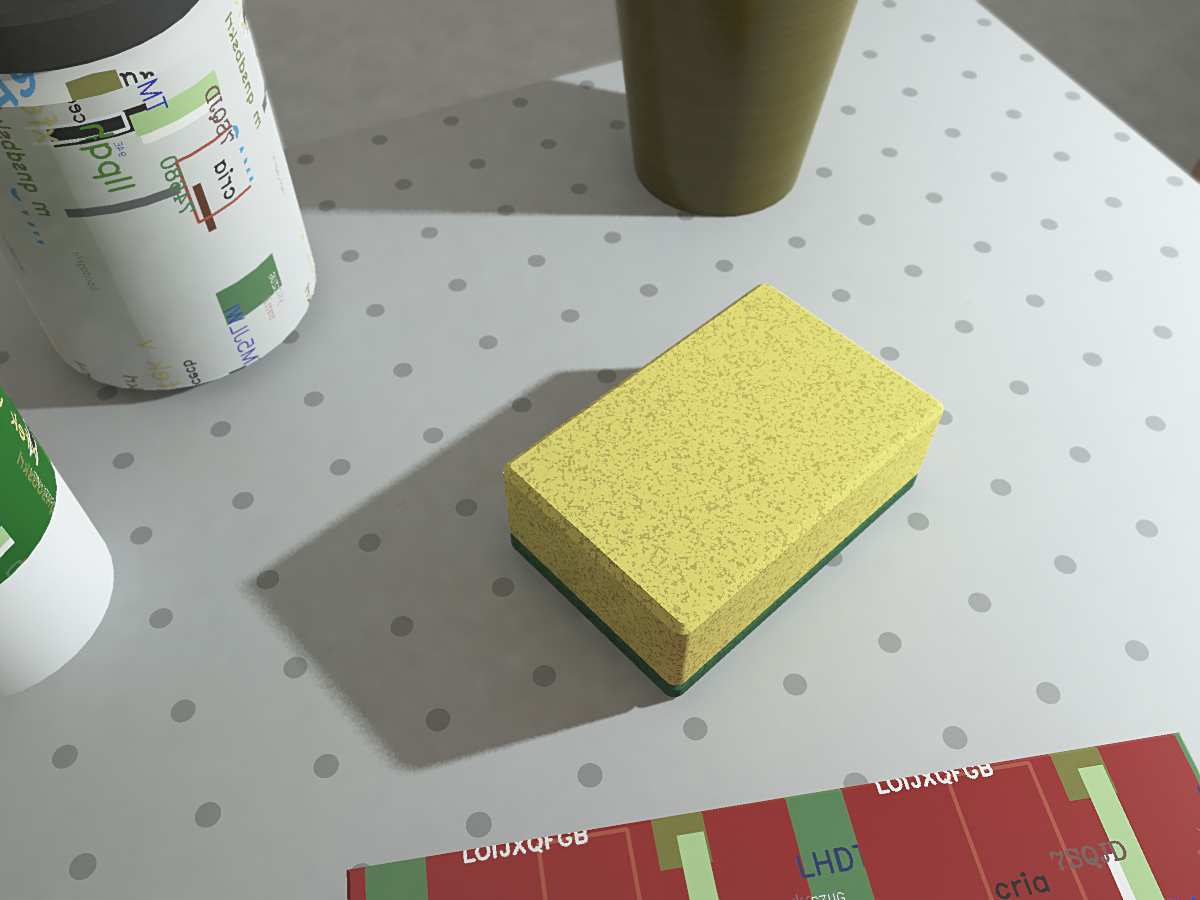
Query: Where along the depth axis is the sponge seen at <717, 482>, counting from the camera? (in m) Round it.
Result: The sponge seen at <717, 482> is at a depth of 0.27 metres.
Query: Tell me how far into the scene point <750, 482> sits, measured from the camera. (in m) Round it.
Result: Along the camera's viewing axis, point <750, 482> is 0.27 metres out.
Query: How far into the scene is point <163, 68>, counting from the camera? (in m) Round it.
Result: By my estimate, point <163, 68> is 0.26 metres from the camera.
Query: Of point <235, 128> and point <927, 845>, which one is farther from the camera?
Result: Of point <927, 845> and point <235, 128>, the more distant from the viewpoint is point <235, 128>.
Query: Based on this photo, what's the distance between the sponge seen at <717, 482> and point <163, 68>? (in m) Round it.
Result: The 3D distance between the sponge seen at <717, 482> and point <163, 68> comes to 0.17 metres.
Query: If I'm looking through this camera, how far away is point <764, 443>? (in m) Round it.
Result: Looking through the camera, point <764, 443> is about 0.28 metres away.
